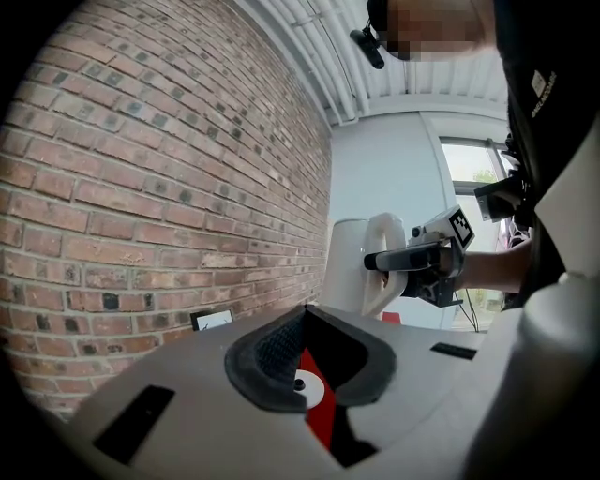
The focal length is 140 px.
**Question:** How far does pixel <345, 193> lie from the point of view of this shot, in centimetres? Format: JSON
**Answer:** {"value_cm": 130}

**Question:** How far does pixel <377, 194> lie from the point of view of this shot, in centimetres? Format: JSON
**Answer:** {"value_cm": 116}

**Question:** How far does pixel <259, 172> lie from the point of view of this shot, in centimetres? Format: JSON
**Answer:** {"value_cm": 56}

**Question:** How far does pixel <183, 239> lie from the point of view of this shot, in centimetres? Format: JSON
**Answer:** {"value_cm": 32}

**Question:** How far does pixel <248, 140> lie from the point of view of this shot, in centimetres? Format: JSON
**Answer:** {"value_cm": 49}

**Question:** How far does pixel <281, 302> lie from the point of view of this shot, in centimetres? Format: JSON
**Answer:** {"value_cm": 72}

